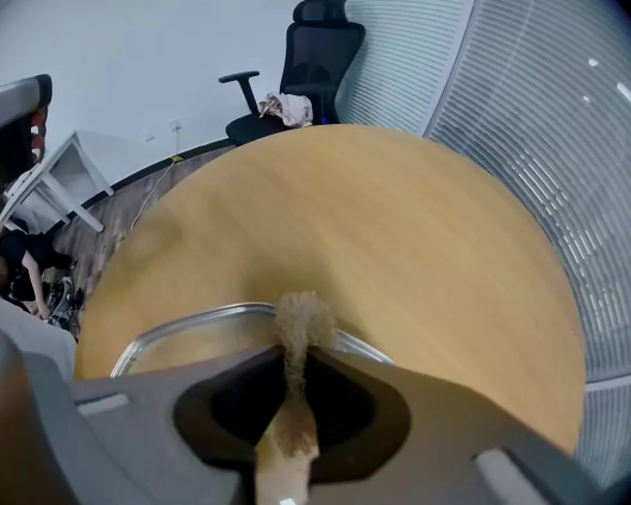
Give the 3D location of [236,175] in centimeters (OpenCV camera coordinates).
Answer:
(-11.1, -11.1, 23.2)

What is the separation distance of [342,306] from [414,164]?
0.990 feet

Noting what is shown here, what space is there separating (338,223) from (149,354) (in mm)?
236

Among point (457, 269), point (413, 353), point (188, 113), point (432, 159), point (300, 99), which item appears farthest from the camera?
point (188, 113)

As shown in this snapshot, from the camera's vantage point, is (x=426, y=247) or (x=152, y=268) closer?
(x=152, y=268)

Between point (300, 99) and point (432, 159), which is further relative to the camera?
point (300, 99)

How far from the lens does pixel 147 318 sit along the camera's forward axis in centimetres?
12.6

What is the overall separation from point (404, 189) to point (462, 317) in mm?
190

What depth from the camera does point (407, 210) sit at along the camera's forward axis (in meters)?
0.234

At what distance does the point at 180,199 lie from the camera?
202 mm

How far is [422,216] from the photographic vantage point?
0.763 feet

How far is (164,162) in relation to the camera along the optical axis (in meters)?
1.289

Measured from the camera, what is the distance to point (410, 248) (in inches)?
7.95

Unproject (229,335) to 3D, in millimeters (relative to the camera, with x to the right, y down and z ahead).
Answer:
(-72, 70, 133)

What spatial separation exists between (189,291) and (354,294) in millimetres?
158

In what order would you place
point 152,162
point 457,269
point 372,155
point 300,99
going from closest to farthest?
1. point 457,269
2. point 372,155
3. point 300,99
4. point 152,162

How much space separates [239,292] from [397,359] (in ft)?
0.508

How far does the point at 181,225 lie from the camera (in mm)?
182

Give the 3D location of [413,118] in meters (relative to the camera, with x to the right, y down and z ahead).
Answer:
(0.430, -0.571, 0.631)

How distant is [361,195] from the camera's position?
0.235 metres

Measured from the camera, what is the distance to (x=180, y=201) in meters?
0.200

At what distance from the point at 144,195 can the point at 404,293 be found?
1914 millimetres

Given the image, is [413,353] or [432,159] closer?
[413,353]
